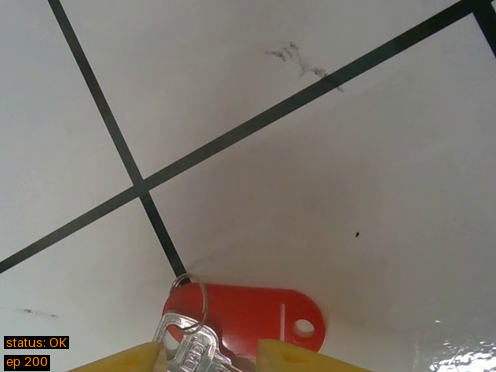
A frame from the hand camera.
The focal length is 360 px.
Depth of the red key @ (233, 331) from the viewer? about 0.109 meters
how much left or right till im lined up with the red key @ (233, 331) right: 0.007 meters
